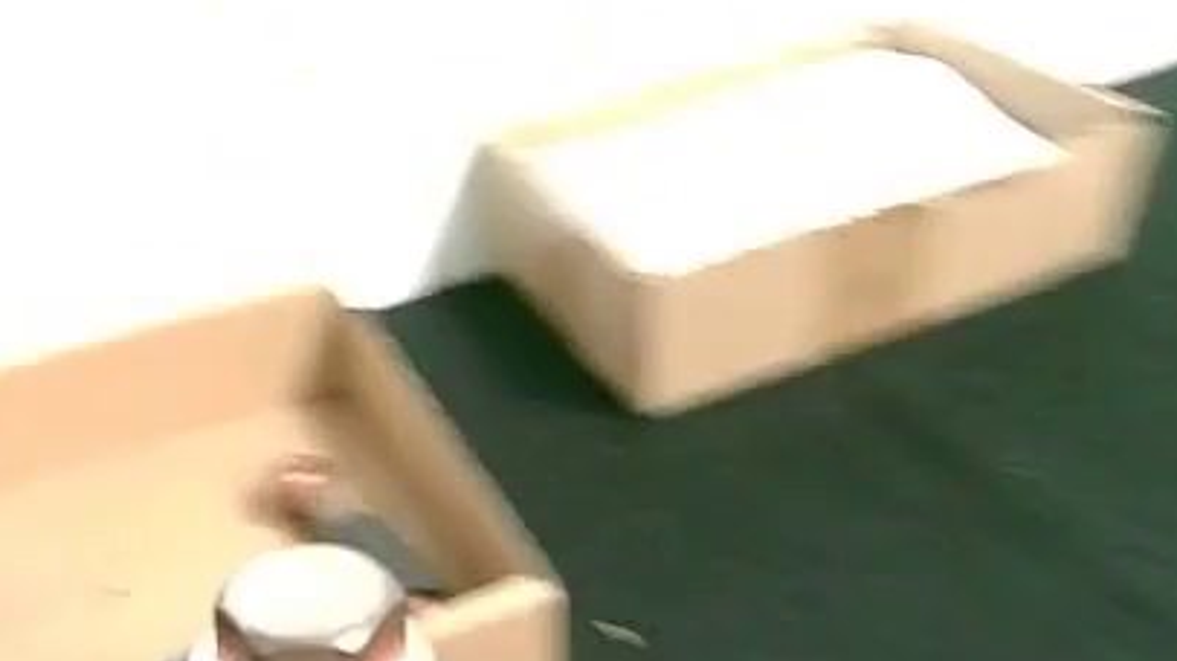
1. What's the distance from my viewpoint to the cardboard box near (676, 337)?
The cardboard box near (676, 337) sits about 15.0 inches away.
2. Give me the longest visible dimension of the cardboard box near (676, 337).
Roughly 8.0 inches.
